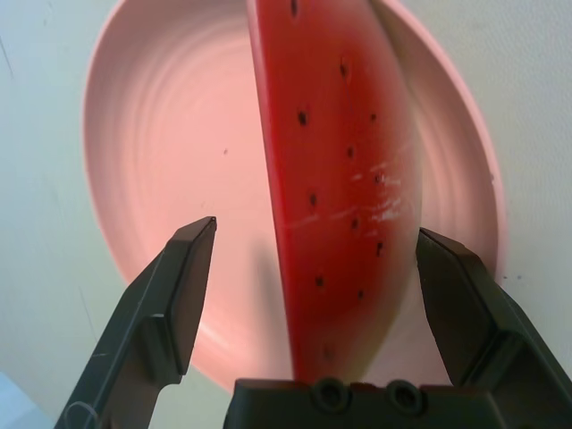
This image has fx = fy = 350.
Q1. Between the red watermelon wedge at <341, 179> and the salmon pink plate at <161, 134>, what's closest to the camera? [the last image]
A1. the red watermelon wedge

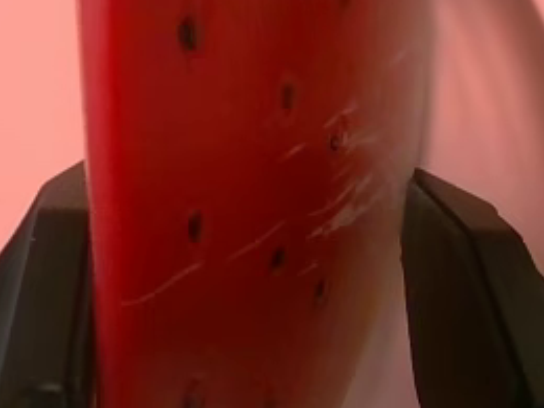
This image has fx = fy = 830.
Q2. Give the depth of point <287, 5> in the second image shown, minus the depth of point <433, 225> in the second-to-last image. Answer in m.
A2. -0.040m

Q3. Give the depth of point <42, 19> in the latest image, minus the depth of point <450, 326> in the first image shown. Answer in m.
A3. 0.059m

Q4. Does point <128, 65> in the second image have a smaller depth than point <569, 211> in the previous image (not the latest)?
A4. yes

